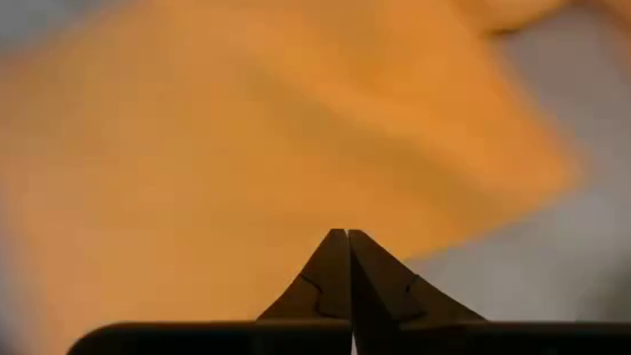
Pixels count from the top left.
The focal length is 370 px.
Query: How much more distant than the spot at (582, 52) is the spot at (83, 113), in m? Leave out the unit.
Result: 0.049
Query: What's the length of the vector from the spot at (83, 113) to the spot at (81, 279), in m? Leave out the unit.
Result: 0.103
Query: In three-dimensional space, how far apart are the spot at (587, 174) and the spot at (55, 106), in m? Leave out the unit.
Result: 0.306
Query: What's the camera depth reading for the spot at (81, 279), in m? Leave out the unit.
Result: 0.225
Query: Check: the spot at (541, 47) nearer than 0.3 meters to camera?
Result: Yes.
